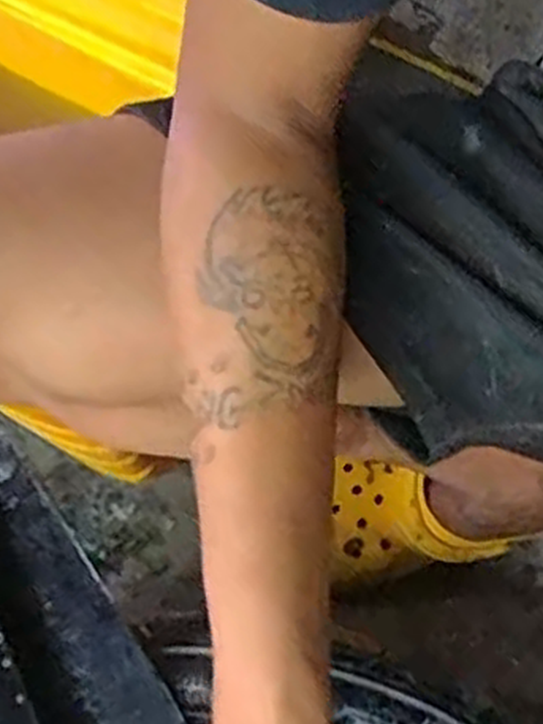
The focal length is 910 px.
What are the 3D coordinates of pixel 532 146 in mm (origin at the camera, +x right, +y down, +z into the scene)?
(135, -111, 454)

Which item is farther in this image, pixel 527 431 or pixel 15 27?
pixel 15 27

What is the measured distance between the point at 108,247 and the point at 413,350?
14.8 cm

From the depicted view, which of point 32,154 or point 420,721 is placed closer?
point 32,154

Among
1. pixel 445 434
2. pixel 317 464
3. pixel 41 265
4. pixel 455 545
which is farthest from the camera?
pixel 455 545

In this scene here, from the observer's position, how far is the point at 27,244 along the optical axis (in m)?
0.392

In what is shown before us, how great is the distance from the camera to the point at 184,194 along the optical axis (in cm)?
36.6

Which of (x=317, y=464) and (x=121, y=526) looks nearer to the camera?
(x=317, y=464)

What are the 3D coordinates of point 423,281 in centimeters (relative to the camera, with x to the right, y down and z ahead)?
(7.3, -3.9, 43.0)

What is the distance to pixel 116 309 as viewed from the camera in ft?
1.323

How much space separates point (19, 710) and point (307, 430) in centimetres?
20.7

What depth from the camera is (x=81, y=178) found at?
16.06 inches

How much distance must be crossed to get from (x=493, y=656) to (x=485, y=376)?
34.6 centimetres

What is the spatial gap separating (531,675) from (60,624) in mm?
381

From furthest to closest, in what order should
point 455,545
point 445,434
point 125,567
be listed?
1. point 125,567
2. point 455,545
3. point 445,434

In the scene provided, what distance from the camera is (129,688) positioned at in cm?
46.3

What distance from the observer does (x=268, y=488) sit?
1.069 ft

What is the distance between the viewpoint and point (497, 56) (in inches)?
35.01

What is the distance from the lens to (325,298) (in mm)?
359

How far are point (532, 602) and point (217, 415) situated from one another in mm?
456

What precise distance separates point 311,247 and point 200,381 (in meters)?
0.067

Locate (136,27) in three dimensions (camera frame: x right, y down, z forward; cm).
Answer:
(-10.1, -25.1, 68.0)

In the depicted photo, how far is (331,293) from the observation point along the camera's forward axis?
362mm
